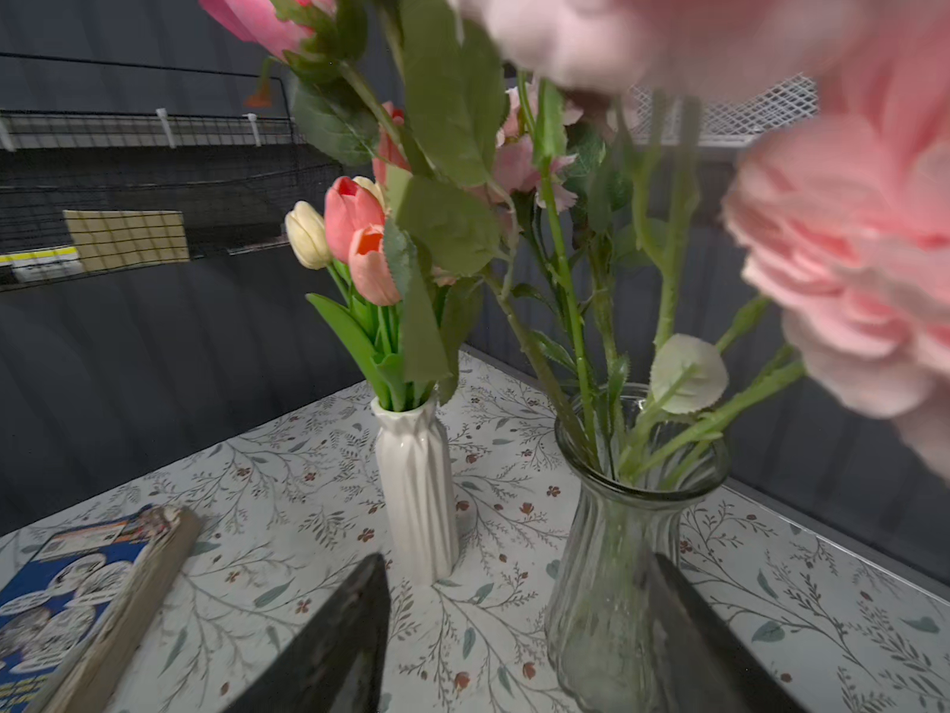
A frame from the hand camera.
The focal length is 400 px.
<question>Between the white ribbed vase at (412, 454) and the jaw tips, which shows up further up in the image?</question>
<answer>The white ribbed vase at (412, 454) is further up in the image.</answer>
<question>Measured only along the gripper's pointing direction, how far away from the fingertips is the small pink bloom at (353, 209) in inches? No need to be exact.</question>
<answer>Looks like 6 in.</answer>
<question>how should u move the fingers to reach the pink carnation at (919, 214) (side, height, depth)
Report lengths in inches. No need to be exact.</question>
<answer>2 in to the right, 3 in up and 0 in back to reach the pink carnation at (919, 214).</answer>
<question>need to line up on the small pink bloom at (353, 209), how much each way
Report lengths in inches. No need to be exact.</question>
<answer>Translate 4 in to the left and 2 in up.</answer>
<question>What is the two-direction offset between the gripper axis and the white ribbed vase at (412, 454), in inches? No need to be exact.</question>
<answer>Aligning the claw with the white ribbed vase at (412, 454) in the gripper frame takes 3 in to the left and 5 in down.</answer>
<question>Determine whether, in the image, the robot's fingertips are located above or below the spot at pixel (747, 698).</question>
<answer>In the image, the robot's fingertips are above the spot at pixel (747, 698).</answer>
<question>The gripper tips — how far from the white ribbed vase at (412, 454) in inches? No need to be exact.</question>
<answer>Estimated at 9 in.</answer>
